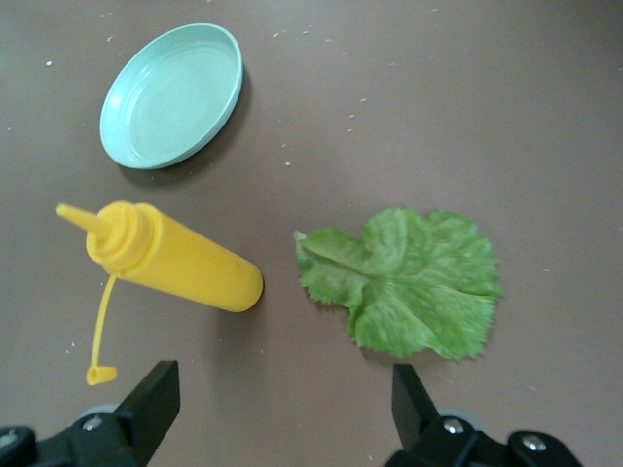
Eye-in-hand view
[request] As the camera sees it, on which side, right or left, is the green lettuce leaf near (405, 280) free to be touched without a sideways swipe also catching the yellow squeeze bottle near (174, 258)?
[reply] Right.
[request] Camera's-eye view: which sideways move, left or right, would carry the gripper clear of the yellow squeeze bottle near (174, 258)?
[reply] Right.
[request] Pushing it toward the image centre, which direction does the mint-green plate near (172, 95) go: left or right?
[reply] Right.
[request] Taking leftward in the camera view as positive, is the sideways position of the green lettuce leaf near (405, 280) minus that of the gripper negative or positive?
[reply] Negative.
